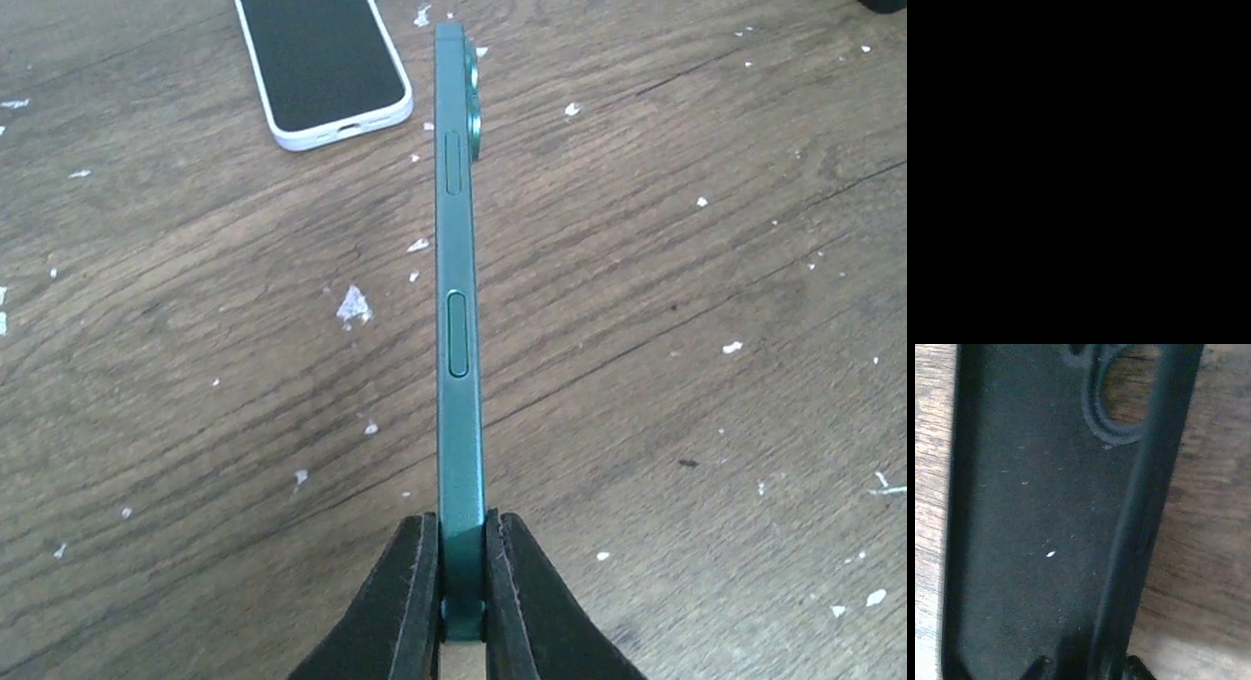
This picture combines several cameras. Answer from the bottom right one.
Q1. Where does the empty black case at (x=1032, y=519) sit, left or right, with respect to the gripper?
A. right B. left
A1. B. left

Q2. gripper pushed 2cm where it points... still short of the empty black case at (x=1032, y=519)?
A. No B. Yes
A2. B. Yes

